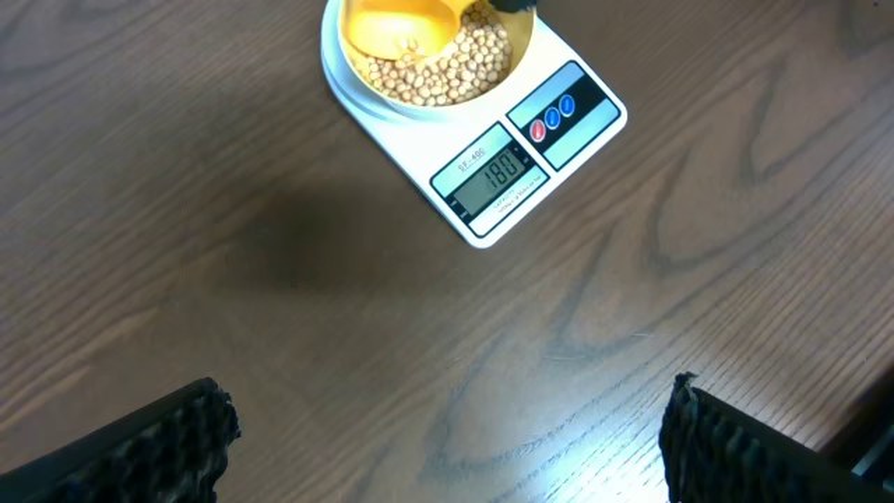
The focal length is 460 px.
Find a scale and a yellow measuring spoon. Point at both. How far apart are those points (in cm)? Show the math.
Scale: at (485, 159), depth ≈ 31.9 cm
Yellow measuring spoon: at (393, 27), depth ≈ 30.4 cm
Difference in the image plane ≈ 10.7 cm
Depth difference = 31.9 - 30.4 = 1.5 cm
Distance = √(difference in the image plane² + depth difference²) = √(10.7² + 1.5²) = 10.8 cm
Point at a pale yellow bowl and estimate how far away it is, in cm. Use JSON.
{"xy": [517, 21], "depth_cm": 31.5}
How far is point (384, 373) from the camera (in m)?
0.312
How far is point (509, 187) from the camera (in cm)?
31.8
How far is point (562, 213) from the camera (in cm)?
33.1
